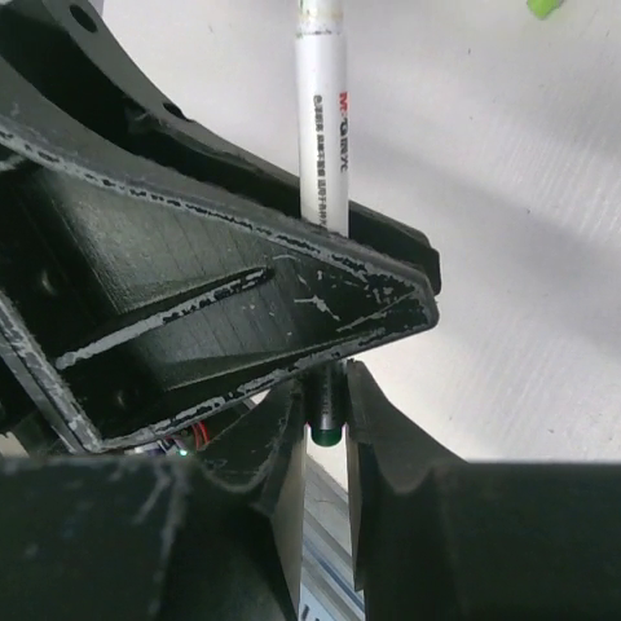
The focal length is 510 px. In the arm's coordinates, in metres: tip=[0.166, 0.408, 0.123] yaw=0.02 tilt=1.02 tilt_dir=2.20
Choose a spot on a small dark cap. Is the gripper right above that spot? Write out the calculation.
Small dark cap: at (325, 427)
Where the gripper would land: (328, 373)
Offset right in the image ≈ 0.016 m
Offset up in the image ≈ -0.009 m
Image right, in the arm's axes = (cos(yaw), sin(yaw)) = (cos(0.02), sin(0.02)) = (1.000, 0.020)
Image up, in the arm's axes = (-sin(yaw), cos(yaw)) = (-0.020, 1.000)
Move = offset right × image right + offset up × image up = 0.016 × (1.000, 0.020) + (-0.009) × (-0.020, 1.000) = (0.016, -0.009) m
Goal = tip + move = (0.166, 0.408) + (0.016, -0.009) = (0.182, 0.399) m
Length of the move = √(0.016² + (-0.009)²) = 0.018 m
Lined up (within 0.02 m)? 0.018 < 0.02, so yes
